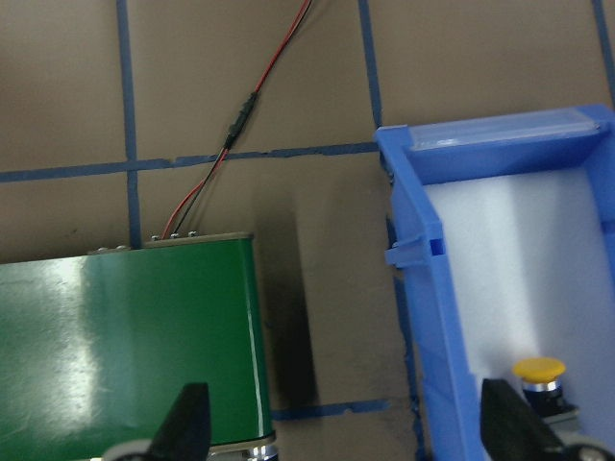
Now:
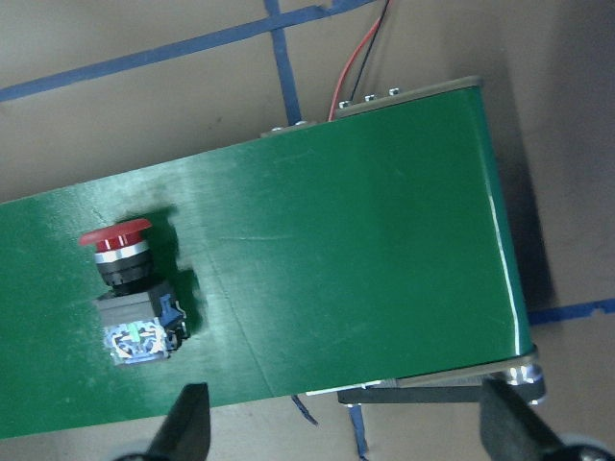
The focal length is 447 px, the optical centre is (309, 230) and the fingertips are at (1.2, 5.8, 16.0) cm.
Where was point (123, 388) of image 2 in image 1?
out of view
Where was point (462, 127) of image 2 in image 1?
[233, 266]
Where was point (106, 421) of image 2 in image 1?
out of view
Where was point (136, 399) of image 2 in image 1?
out of view
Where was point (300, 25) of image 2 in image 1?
[150, 170]
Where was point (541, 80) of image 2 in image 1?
[318, 233]
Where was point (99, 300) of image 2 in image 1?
out of view
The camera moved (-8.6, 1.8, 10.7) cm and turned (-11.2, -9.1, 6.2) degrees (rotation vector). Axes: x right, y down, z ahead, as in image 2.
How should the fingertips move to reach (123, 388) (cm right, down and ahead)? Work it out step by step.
In image 1: out of view, so can't triangulate
Depth ≈ 27.9 cm
Right of the camera = (x - centre x) · depth / focal length = (123 - 309) · 27.9 / 447 = -11.6 cm
Down from the camera = (y - centre y) · depth / focal length = (388 - 230) · 27.9 / 447 = 9.9 cm
From the fingertips = (right, down, depth) - fingertips = (-11.6, 9.9, 27.9) - (1.2, 5.8, 16.0) = (-12.8, 4.1, 11.9) cm
Would closing now pinch that exact spot? no
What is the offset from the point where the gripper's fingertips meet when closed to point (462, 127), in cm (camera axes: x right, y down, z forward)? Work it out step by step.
In image 1: (233, 266)
Lens distortion: small
With the camera's turn undone = (233, 266) rotated by (11.2, 9.1, -6.2) degrees = (304, 183)
Disparity in x = 304 - 462 = -158 px
Pixels from centre = 304 - 309 = -5 px
Depth = (focal length · move right - pixels from centre · move ahead) / disparity = (447 · (-8.6) - (-5) · 10.7) / (-158) = (-3844.2 - (-53.5)) / (-158) = -3790.7 / (-158) = 24.0 cm
Right of the camera = (x - centre x) · depth / focal length = (462 - 309) · 24.0 / 447 = 8.2 cm
Down from the camera = (y - centre y) · depth / focal length = (127 - 230) · 24.0 / 447 = -5.5 cm
From the fingertips = (right, down, depth) - fingertips = (8.2, -5.5, 24.0) - (1.2, 5.8, 16.0) = (7.0, -11.3, 8.0) cm
Would closing now pinch that exact spot? no
